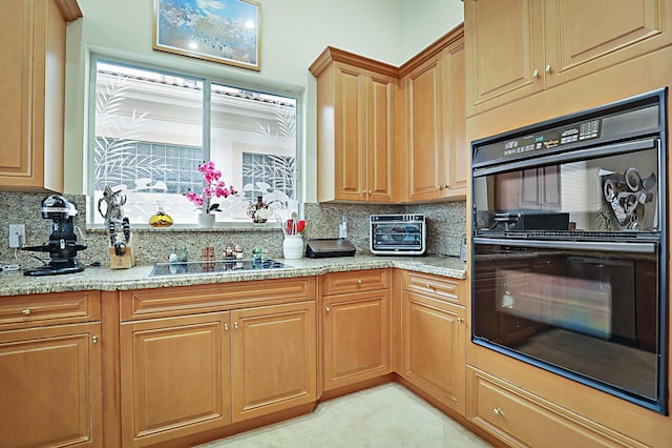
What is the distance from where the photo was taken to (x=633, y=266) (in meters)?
1.23

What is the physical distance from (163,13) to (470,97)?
2.19 metres

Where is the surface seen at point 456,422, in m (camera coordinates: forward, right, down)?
(2.06, 0.74, 1.22)

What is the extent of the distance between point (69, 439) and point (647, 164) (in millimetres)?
2696

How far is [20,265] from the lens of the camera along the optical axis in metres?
1.99

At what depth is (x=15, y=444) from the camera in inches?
59.2

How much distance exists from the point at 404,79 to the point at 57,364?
2.93 m

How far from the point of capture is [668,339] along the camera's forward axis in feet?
3.76

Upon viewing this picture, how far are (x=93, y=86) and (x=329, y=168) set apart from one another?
1.72 m

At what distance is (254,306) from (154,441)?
0.81 metres

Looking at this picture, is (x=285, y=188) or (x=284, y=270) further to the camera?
(x=285, y=188)

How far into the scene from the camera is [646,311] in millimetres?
1203

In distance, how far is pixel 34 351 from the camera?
1.53 metres

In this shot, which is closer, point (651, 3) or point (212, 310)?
point (651, 3)

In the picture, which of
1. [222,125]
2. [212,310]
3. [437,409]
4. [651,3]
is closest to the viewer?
[651,3]

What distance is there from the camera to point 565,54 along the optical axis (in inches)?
57.8

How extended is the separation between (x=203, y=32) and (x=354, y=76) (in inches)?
46.6

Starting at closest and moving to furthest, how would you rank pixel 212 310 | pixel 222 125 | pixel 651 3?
pixel 651 3, pixel 212 310, pixel 222 125

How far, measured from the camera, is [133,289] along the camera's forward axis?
1.66 metres

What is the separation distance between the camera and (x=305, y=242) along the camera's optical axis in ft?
9.29

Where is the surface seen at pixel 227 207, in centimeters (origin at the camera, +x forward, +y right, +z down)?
(270, -88, -13)

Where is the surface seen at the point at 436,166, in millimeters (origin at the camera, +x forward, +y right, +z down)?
(2518, 753, -430)

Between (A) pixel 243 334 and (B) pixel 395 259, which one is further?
(B) pixel 395 259
